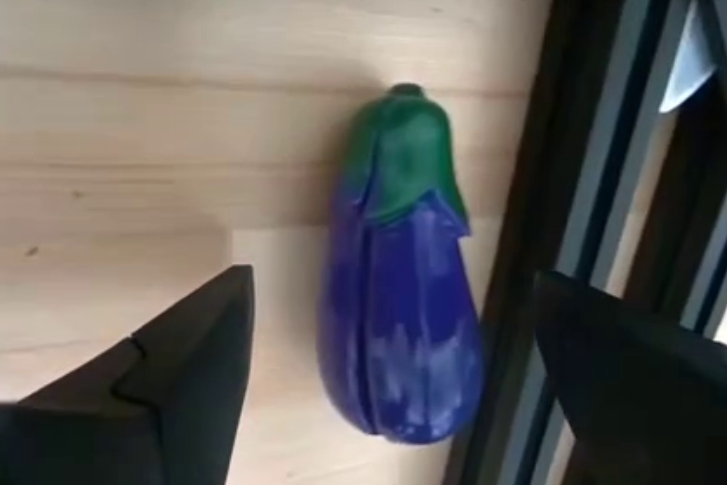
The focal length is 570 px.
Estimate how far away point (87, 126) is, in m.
0.108
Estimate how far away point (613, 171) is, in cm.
14.5
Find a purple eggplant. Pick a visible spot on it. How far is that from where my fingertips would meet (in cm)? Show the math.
Where the fingertips would meet: at (390, 294), depth ≈ 10.9 cm
Purple eggplant: at (404, 298), depth ≈ 11.4 cm
Forward = object depth - fingertip depth = 11.4 - 10.9 = 0.5 cm
Right of the fingertips ≈ 0.3 cm
Down from the fingertips ≈ 0.2 cm
Total distance = sqrt(forward^2 + right^2 + down^2) = sqrt(0.5^2 + 0.3^2 + 0.2^2) = 0.6 cm
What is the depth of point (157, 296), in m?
0.125
